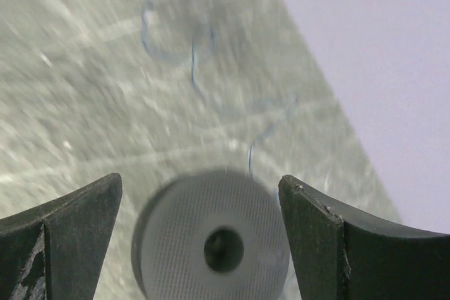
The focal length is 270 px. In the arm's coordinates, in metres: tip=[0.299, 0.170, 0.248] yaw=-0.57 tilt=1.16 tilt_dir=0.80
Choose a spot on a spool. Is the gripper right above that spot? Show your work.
Spool: at (210, 246)
Spot straight below the gripper: (132, 201)
Offset right in the image ≈ 0.091 m
Offset up in the image ≈ -0.055 m
Image right, in the arm's axes = (cos(yaw), sin(yaw)) = (cos(-0.57), sin(-0.57)) = (0.842, -0.540)
Image up, in the arm's axes = (-sin(yaw), cos(yaw)) = (0.540, 0.842)
Move = offset right · image right + offset up · image up = 0.091 · (0.842, -0.540) + (-0.055) · (0.540, 0.842) = (0.047, -0.095) m
Goal = tip + move = (0.299, 0.170) + (0.047, -0.095) = (0.346, 0.075) m
Length of the move = √(0.047² + (-0.095)²) = 0.106 m
Lined up (within 0.02 m)? 0.106 ≥ 0.02, so no
